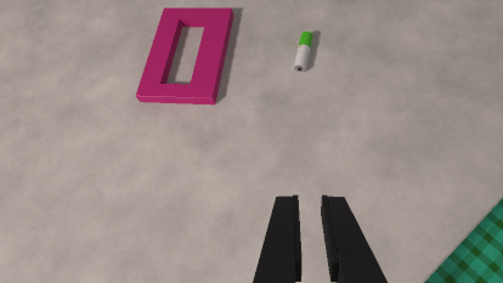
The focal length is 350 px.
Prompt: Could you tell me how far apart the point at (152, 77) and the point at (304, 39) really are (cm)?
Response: 18.3

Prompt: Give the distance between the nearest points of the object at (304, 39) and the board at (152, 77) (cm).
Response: 8.6

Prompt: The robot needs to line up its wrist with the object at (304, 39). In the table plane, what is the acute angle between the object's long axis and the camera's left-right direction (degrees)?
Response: 76

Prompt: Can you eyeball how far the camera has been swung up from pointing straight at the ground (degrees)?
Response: 28

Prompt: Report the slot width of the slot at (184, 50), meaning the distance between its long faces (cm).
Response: 3.6

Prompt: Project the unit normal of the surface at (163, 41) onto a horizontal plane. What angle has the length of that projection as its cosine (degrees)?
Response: 90

